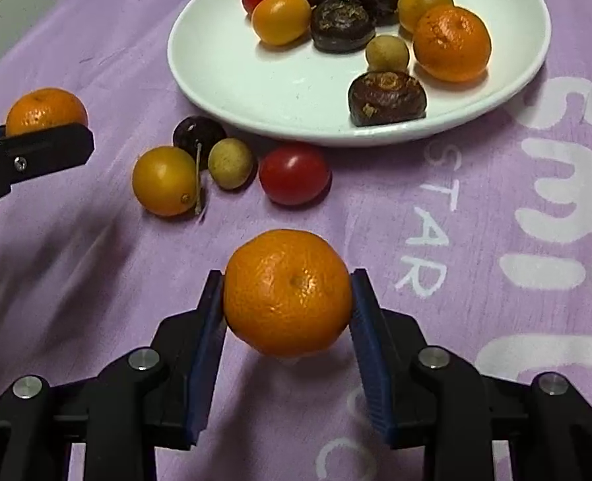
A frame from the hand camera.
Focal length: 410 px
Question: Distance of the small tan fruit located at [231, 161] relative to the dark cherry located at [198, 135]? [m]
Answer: approx. 0.027m

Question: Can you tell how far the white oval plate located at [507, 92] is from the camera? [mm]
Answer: approx. 161mm

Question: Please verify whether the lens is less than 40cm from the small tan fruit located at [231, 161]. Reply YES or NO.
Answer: YES

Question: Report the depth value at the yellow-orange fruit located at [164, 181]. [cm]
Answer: approx. 18.7cm

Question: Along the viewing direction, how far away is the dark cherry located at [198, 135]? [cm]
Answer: approx. 20.7cm

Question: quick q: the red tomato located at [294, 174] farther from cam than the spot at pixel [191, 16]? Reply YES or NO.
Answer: NO

